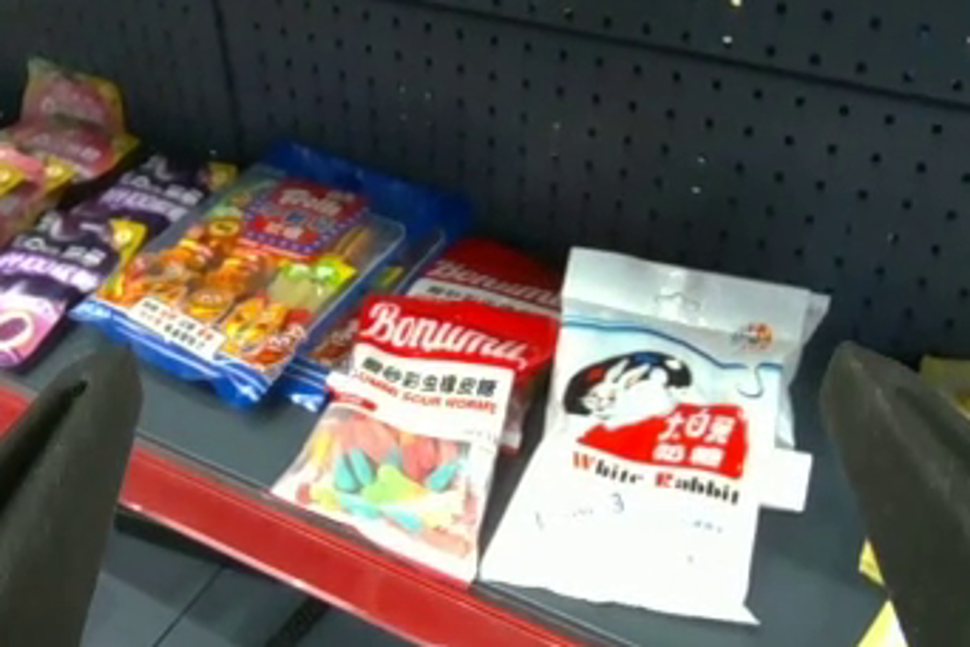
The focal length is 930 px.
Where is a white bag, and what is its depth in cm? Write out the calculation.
Position in the image: (625, 532)
Edge pixels: (548, 412), (771, 464)
Size in the image = √((771 − 548)² + (464 − 412)²) = 229 px
True size ≈ 12.1 cm
Distance from the camera = focal length × true size / size in the image = 930 × 12.1 / 229 = 49.1 cm
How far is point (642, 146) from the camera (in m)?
0.606
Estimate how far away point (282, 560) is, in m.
0.537
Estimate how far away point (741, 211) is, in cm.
60.3
